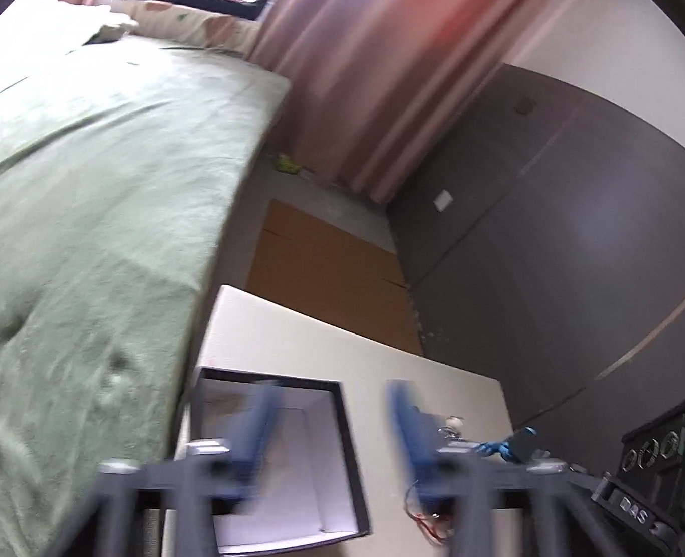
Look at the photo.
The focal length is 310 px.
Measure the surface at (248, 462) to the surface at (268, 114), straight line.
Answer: 34.3 inches
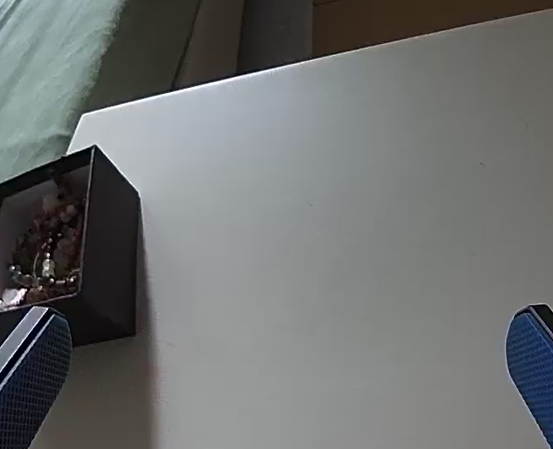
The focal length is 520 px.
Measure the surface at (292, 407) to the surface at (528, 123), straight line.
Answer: 8.4 inches
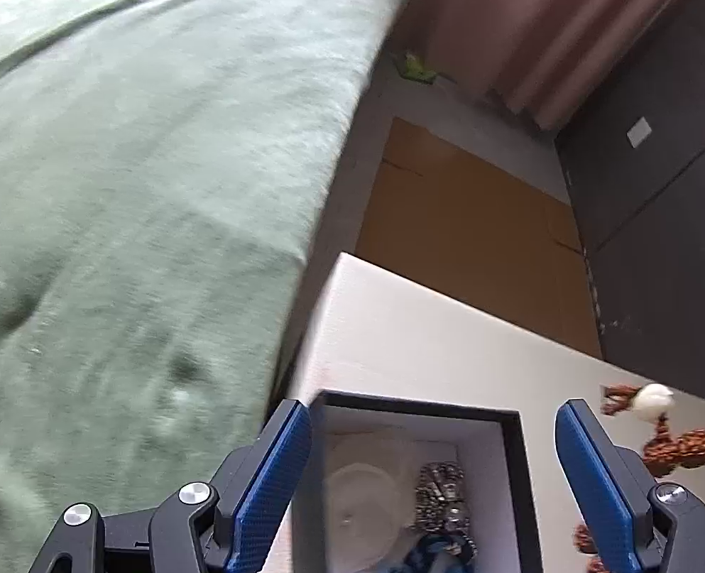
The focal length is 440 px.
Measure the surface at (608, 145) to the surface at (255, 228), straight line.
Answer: 54.4 inches
